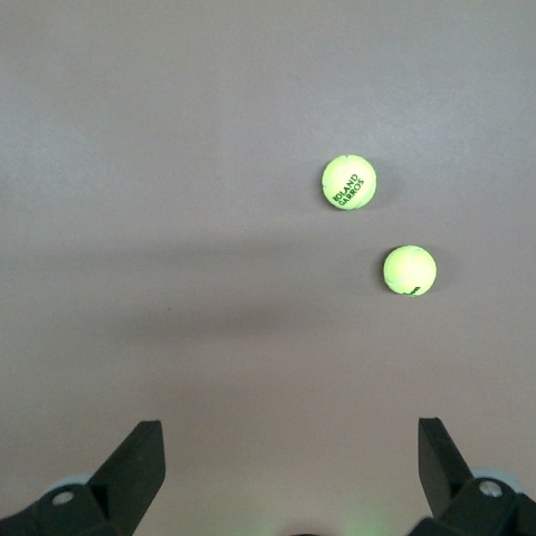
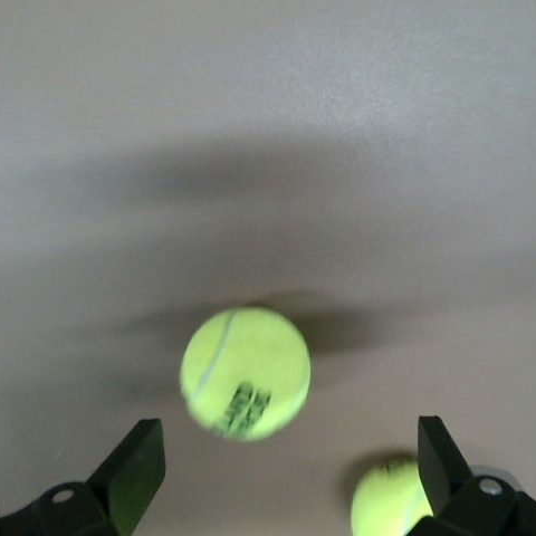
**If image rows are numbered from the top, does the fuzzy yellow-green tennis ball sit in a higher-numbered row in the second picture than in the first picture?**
yes

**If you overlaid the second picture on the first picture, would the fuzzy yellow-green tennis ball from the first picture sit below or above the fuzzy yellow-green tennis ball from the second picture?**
above

